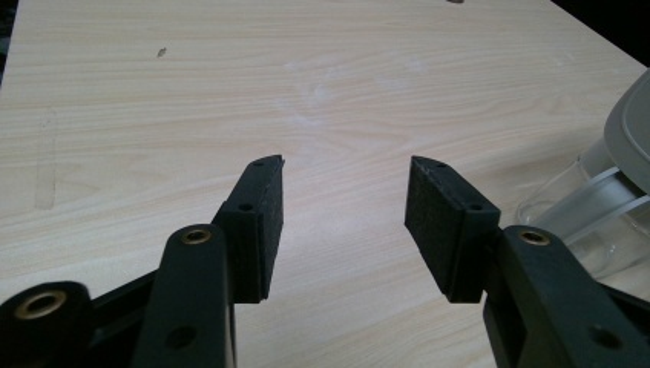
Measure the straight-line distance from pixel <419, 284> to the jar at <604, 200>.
about 11.2 centimeters
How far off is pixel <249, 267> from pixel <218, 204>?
about 14.7 centimeters
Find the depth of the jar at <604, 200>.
about 17.8 centimeters
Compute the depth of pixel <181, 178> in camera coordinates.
about 22.5 centimeters
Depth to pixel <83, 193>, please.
about 20.4 centimeters
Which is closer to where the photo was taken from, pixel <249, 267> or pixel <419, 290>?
pixel <249, 267>
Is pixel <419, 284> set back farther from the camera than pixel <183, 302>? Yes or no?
yes
